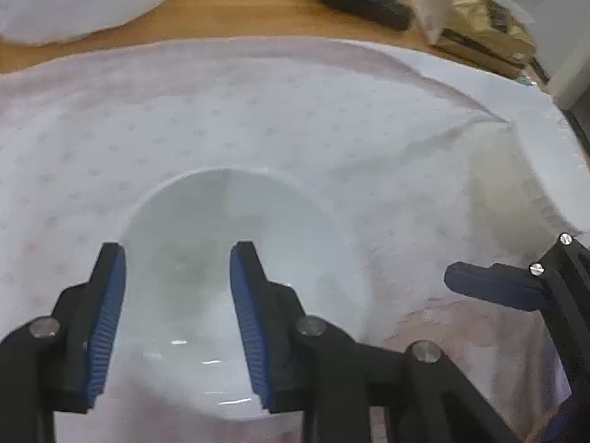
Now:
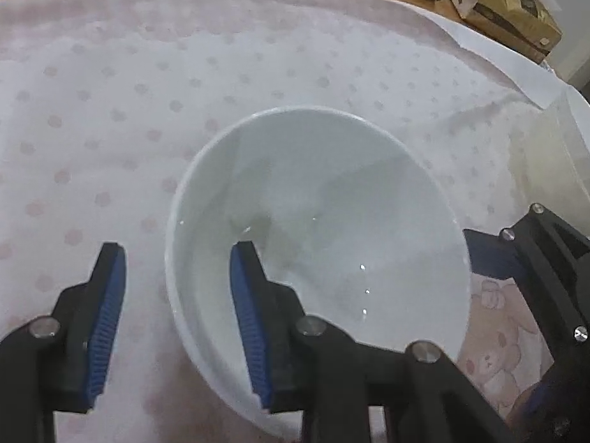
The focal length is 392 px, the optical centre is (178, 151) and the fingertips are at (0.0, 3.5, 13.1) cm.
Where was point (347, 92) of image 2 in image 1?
[296, 136]
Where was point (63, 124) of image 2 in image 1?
[53, 179]
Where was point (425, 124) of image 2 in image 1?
[373, 157]
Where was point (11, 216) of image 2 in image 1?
[15, 252]
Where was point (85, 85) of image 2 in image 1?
[70, 146]
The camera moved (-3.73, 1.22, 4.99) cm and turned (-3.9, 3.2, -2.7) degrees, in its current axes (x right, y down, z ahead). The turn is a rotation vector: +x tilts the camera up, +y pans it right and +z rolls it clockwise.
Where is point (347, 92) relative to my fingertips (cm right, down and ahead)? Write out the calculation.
Same point in image 1: (296, 136)
Lens distortion: too large to triangulate
Depth ≈ 23.8 cm
Right of the camera ≈ 11.2 cm
Down from the camera ≈ -3.9 cm
Offset = (right, down, depth) - fingertips = (11.2, -3.9, 23.8) - (0.0, 3.5, 13.1) = (11.2, -7.4, 10.7) cm
Between the fingers? no
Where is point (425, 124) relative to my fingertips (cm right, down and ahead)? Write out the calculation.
Same point in image 1: (373, 157)
Lens distortion: too large to triangulate
Depth ≈ 23.8 cm
Right of the camera ≈ 17.6 cm
Down from the camera ≈ -2.0 cm
Offset = (right, down, depth) - fingertips = (17.6, -2.0, 23.8) - (0.0, 3.5, 13.1) = (17.6, -5.5, 10.7) cm
Between the fingers? no
